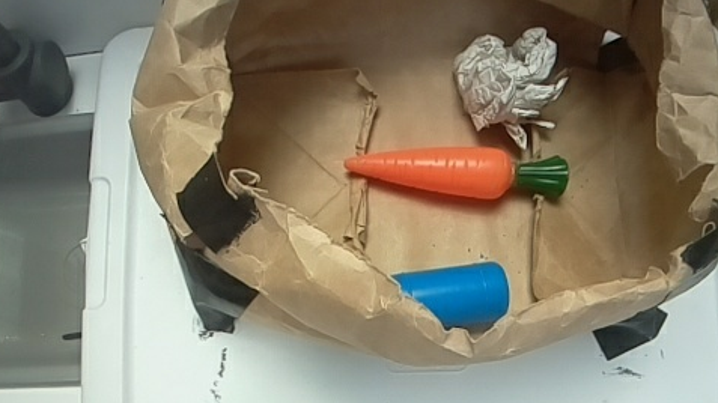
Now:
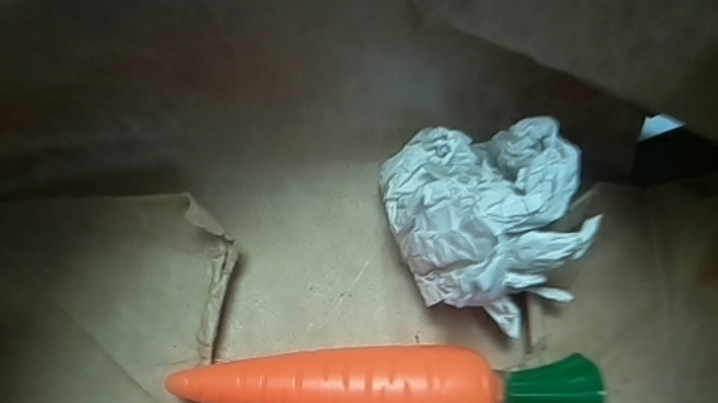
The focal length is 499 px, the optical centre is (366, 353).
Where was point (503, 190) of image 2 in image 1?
[518, 64]
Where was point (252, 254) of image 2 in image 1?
[383, 107]
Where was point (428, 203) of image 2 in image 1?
[480, 70]
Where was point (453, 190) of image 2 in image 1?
[492, 62]
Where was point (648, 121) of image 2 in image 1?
[605, 34]
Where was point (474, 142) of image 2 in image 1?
[506, 45]
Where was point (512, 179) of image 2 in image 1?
[523, 60]
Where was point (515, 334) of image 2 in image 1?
[524, 147]
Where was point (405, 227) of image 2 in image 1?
[468, 86]
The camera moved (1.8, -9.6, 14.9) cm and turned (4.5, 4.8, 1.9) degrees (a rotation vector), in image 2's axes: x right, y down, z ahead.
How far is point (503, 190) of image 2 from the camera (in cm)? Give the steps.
In image 1: (518, 64)
Lens distortion: too large to triangulate
Estimated depth ≈ 13.8 cm
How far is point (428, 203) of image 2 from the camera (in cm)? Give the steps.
In image 1: (480, 70)
Lens distortion: too large to triangulate
Estimated depth ≈ 13.5 cm
